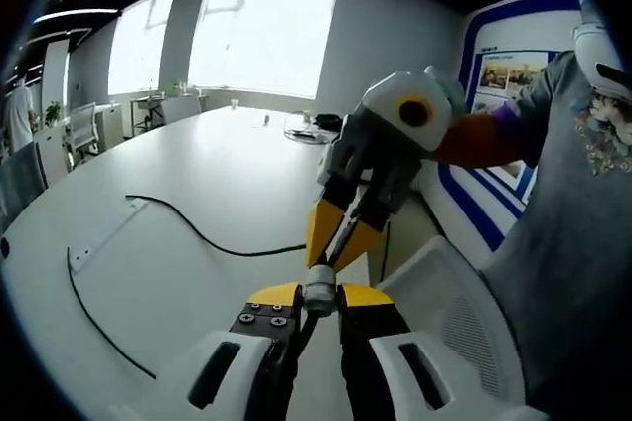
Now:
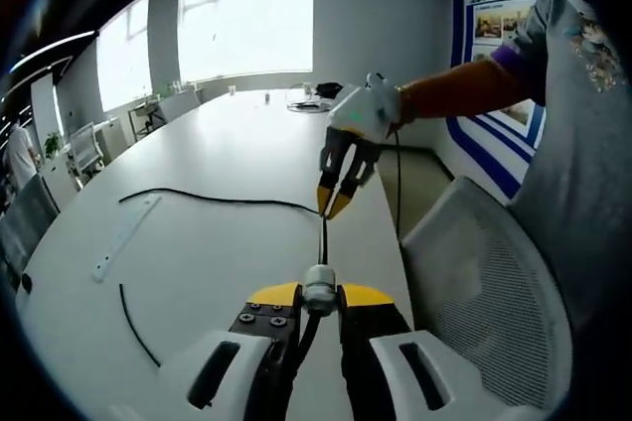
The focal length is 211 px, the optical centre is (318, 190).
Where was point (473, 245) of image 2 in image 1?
[443, 300]
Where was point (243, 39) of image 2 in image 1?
[255, 54]
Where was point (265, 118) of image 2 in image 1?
[262, 140]
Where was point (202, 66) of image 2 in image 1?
[210, 72]
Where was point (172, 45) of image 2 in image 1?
[187, 44]
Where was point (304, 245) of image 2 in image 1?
[281, 278]
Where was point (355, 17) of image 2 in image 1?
[366, 52]
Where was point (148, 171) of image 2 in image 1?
[140, 170]
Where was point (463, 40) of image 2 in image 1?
[467, 88]
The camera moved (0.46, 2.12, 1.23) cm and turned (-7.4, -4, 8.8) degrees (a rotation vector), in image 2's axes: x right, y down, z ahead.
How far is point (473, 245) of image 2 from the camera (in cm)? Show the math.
In image 1: (443, 300)
Lens distortion: too large to triangulate
Estimated depth: about 22.2 cm
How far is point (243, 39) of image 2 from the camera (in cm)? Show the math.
In image 1: (255, 54)
Lens distortion: too large to triangulate
Estimated depth: about 186.4 cm
